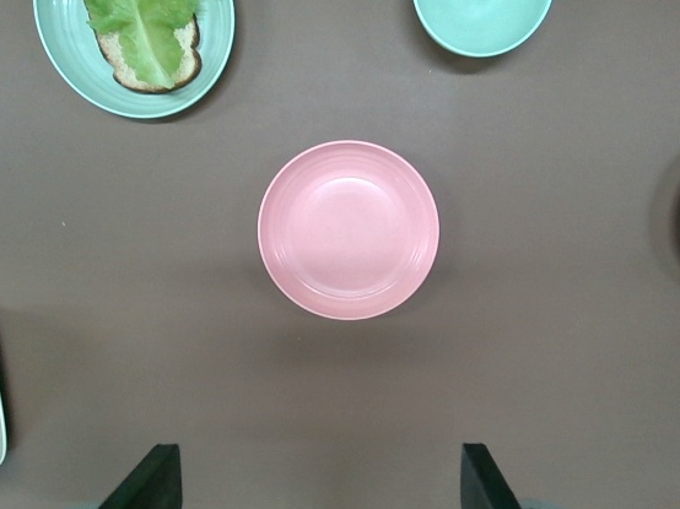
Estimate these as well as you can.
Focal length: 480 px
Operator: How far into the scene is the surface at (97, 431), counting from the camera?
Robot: 60.0 cm
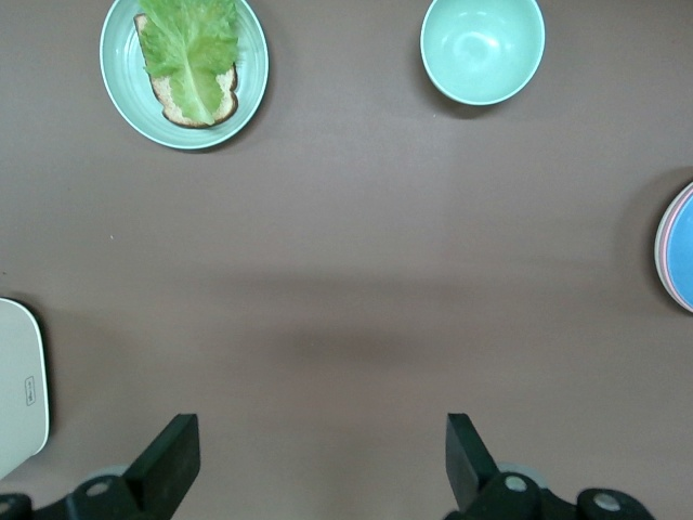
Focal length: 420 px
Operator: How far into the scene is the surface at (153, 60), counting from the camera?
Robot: 48.9 cm
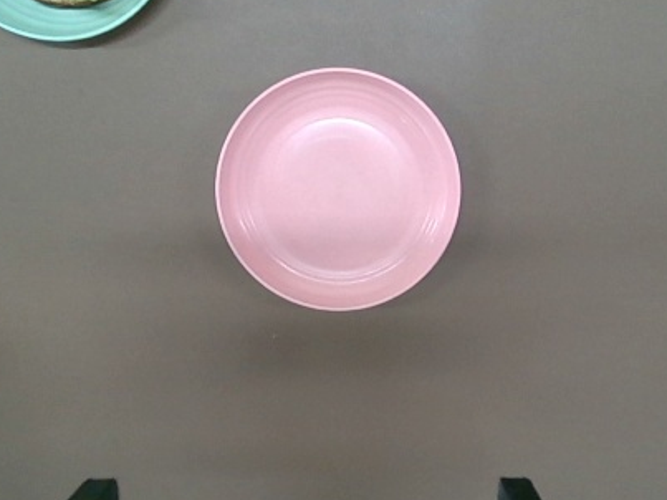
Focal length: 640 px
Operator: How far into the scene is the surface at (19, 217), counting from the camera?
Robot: 55.6 cm
